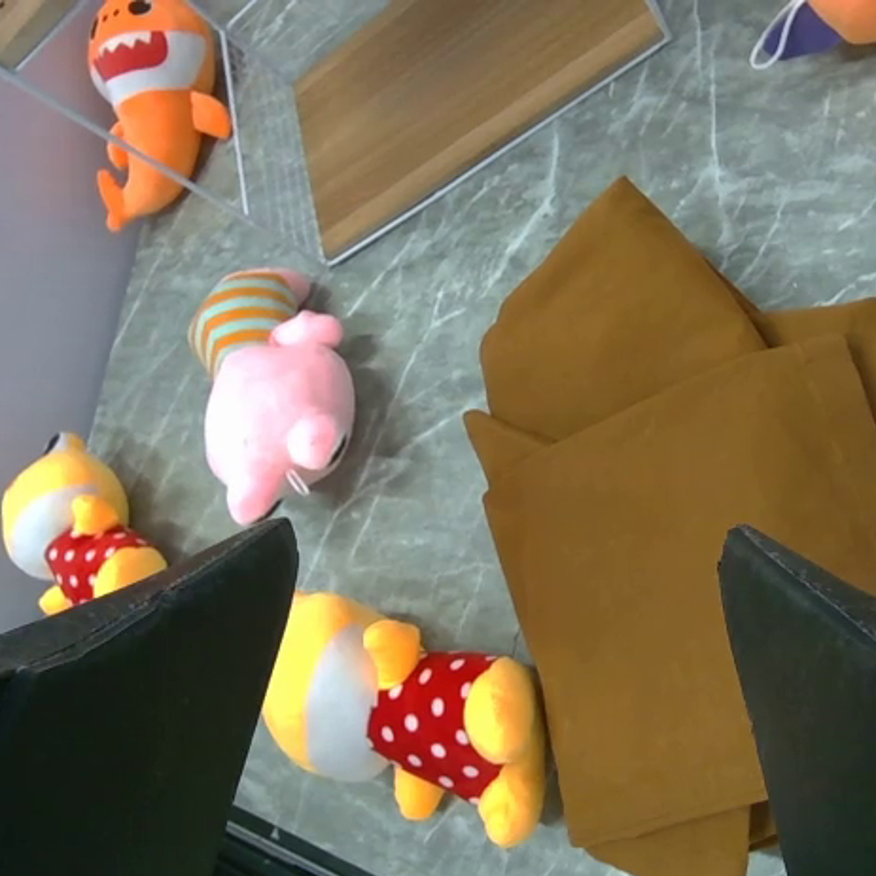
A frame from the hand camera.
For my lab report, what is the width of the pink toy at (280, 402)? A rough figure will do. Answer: 10 centimetres or so.
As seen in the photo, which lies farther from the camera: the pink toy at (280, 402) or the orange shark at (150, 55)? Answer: The orange shark, it's more distant.
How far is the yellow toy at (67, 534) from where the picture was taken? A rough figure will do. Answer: I'd estimate 58 centimetres.
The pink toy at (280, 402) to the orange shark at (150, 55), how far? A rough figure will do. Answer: About 40 centimetres.
